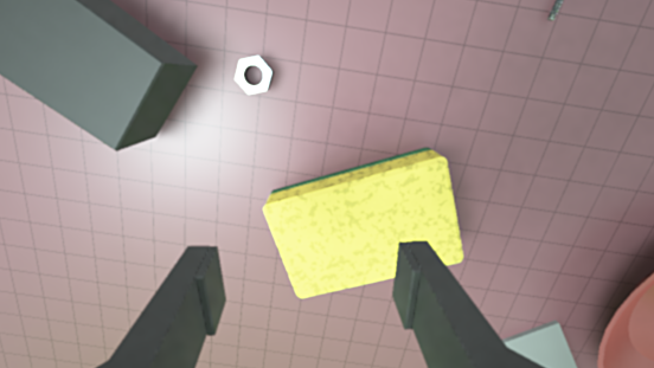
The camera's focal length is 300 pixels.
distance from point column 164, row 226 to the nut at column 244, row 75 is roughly 11 cm
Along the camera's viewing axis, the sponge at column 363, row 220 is 15 cm out.
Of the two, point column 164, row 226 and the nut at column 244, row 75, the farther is point column 164, row 226.
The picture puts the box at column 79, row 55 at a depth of 12 cm.
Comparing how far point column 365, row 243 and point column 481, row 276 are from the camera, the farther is point column 481, row 276.
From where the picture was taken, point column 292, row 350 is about 21 cm away.
